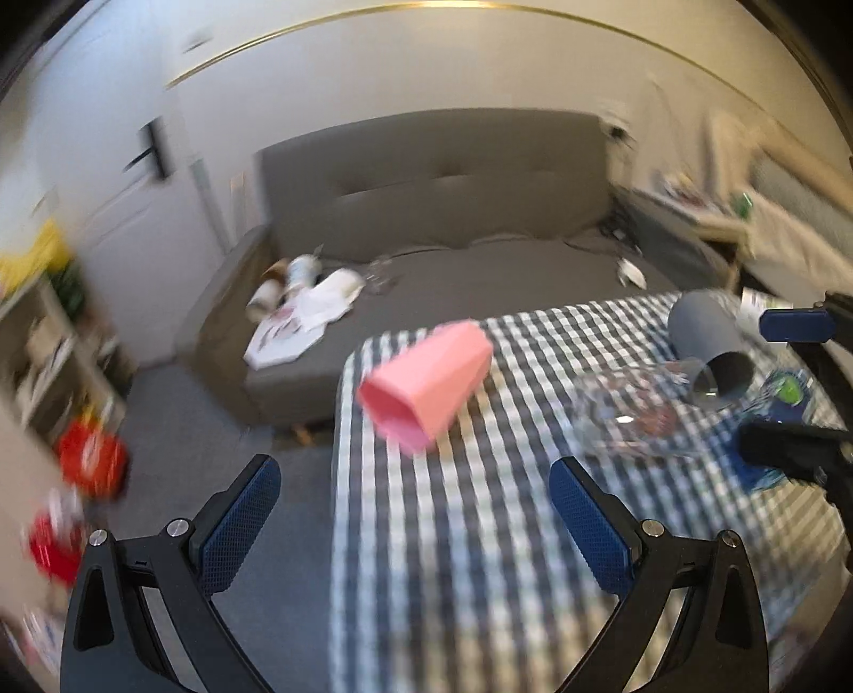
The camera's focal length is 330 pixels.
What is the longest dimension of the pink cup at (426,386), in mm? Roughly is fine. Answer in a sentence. It measures roughly 109 mm.
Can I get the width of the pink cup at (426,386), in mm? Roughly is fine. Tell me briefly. Approximately 58 mm.
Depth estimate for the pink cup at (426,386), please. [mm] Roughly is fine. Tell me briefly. Roughly 205 mm from the viewpoint.
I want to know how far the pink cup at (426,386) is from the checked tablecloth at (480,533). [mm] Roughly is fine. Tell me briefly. 99 mm
